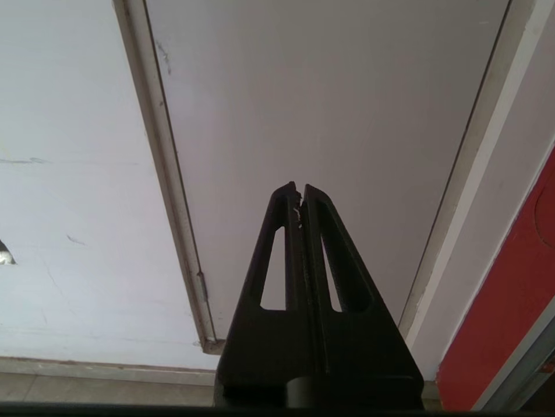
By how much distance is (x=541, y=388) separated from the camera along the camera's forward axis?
0.734m

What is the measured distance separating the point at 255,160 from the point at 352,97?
8.05 inches

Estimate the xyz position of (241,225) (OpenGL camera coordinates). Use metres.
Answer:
(-0.078, -0.035, -0.803)

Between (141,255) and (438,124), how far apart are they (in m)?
0.649

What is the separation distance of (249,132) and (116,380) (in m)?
0.980

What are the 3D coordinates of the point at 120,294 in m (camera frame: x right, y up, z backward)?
(-0.391, -0.212, -0.920)

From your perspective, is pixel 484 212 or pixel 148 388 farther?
pixel 148 388

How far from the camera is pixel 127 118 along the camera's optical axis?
0.619 meters

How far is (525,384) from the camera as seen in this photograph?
2.361ft

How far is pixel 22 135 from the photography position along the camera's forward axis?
2.109 ft

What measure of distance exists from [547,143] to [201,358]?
38.77 inches

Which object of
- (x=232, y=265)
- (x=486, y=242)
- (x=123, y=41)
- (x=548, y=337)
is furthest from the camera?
(x=232, y=265)

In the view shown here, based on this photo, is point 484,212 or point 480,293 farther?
point 480,293

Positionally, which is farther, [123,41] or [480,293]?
[480,293]

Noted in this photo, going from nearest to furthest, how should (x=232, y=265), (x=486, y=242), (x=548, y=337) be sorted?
1. (x=548, y=337)
2. (x=486, y=242)
3. (x=232, y=265)

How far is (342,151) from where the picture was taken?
67.8 cm

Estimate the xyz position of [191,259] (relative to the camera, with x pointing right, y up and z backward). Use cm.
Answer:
(-20.3, -11.8, -87.8)

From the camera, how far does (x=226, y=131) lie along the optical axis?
0.663m

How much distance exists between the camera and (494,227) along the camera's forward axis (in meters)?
0.721

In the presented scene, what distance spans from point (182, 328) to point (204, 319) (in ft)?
0.209

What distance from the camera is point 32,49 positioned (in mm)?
551

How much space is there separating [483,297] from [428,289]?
4.50 inches

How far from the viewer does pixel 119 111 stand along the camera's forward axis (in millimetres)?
611
